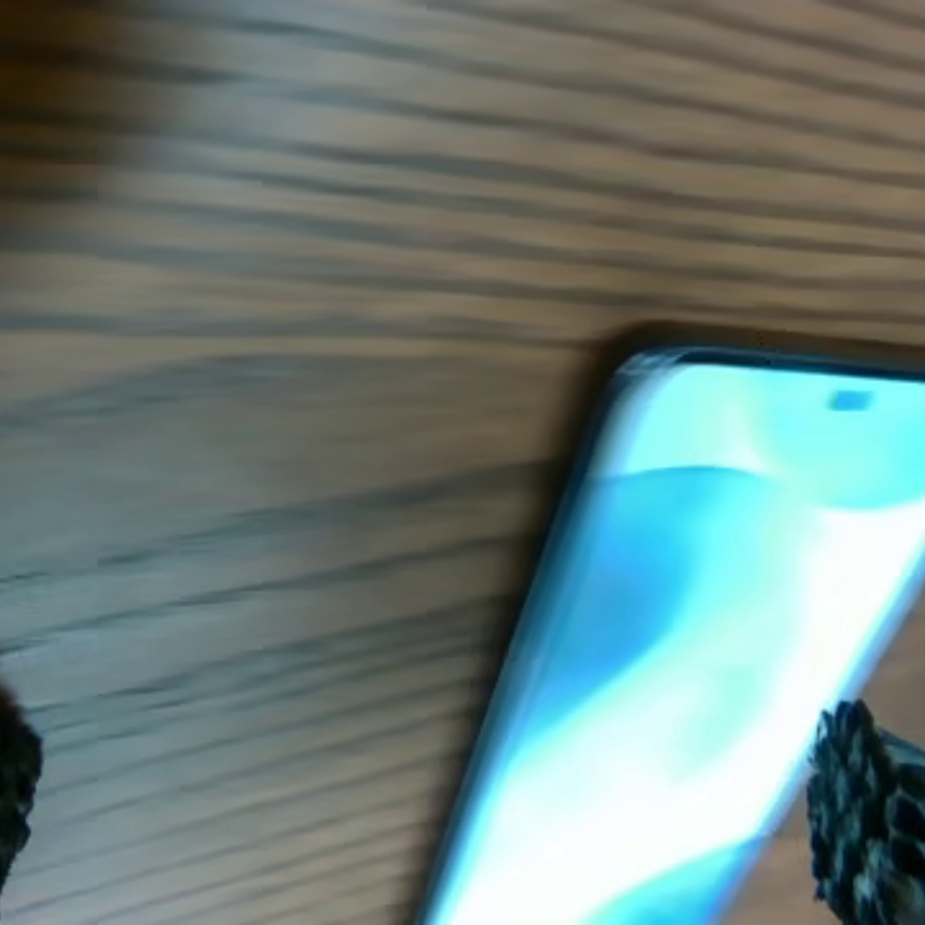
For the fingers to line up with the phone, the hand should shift 1.9 inches right.
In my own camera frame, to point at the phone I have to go up.
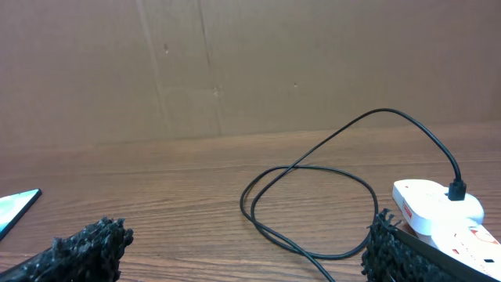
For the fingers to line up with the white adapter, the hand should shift 8.1 inches right.
